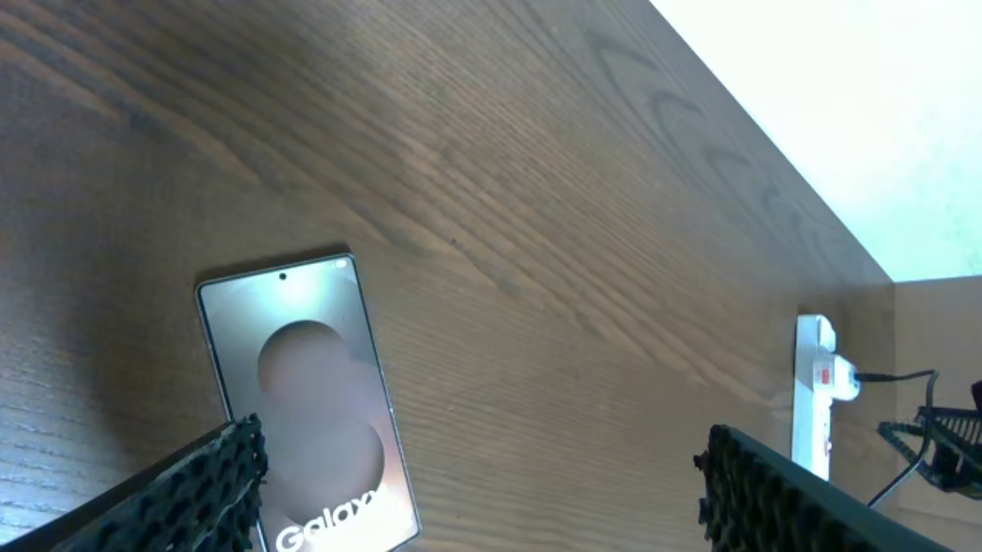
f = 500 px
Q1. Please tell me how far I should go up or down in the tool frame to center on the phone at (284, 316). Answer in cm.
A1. The gripper's vertical error to the phone at (284, 316), expressed in its own frame, is 5 centimeters down.

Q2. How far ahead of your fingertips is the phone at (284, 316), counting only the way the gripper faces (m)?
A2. Close to 0.14 meters.

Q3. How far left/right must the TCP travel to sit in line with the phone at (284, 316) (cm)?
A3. 10 centimeters left to line up with the phone at (284, 316).

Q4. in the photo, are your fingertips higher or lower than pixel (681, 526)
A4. The fingertips are higher in the photo.

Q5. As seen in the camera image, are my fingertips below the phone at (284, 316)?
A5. Yes.

